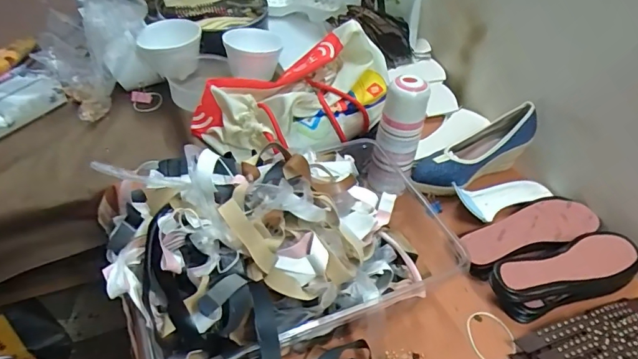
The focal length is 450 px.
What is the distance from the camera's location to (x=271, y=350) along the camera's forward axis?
1.478 feet

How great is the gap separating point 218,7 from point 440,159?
0.68 m

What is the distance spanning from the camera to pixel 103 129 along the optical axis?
936mm

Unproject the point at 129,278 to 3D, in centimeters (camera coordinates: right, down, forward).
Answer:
(-20.6, 10.7, 48.8)

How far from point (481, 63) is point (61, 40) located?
0.83 m

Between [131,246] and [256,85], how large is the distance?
381 millimetres

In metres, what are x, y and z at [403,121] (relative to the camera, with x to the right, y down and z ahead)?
(0.121, -0.083, 0.644)

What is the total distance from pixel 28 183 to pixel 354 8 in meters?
0.73

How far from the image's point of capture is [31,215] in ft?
2.52

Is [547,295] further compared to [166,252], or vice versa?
[547,295]

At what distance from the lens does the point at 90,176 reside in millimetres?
788

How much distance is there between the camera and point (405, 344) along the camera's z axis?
56.4cm

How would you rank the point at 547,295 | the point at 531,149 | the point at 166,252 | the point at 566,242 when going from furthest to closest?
the point at 531,149
the point at 566,242
the point at 547,295
the point at 166,252

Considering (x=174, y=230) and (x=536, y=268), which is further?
(x=536, y=268)

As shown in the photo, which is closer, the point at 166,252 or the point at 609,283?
the point at 166,252

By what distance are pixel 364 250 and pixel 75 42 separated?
0.76 metres

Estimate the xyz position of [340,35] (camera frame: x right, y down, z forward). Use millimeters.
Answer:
(37, -248, 774)

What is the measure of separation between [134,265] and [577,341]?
0.54 metres

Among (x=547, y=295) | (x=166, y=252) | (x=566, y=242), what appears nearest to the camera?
(x=166, y=252)

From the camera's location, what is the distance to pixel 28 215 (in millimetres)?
768

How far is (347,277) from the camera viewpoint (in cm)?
48.9

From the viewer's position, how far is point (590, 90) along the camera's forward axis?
659 mm

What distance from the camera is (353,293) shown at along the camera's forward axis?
1.835ft
